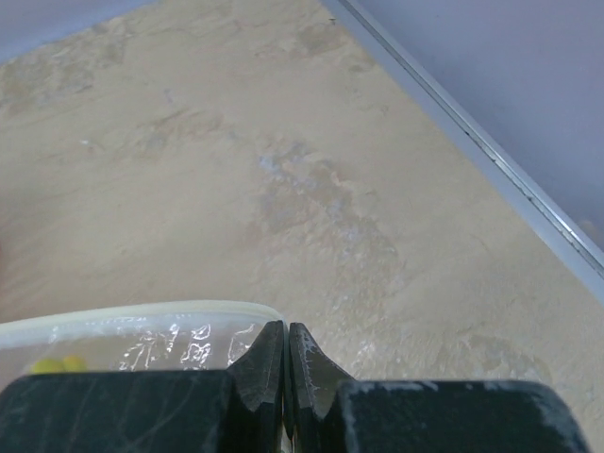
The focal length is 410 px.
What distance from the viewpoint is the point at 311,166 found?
0.363 metres

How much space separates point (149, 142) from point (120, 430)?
1.242ft

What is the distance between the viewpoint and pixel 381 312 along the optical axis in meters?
0.309

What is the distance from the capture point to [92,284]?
0.316 m

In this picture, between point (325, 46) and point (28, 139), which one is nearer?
point (28, 139)

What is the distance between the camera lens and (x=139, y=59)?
41.8 cm

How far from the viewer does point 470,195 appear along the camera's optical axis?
351mm

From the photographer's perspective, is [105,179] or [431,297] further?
[105,179]

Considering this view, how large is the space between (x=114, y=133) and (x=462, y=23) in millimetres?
343

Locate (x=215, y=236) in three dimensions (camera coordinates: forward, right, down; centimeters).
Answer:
(33.4, -7.1, 0.8)

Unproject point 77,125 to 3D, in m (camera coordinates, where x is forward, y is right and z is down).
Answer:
(0.382, -0.213, -0.095)

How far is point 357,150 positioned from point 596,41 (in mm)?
188

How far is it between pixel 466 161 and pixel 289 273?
0.187m

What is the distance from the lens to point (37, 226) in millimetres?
338

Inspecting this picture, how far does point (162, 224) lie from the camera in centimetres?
33.9

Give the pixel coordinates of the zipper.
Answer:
[93,322]

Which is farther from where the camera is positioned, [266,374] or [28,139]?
[28,139]

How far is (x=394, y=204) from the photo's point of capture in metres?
0.348
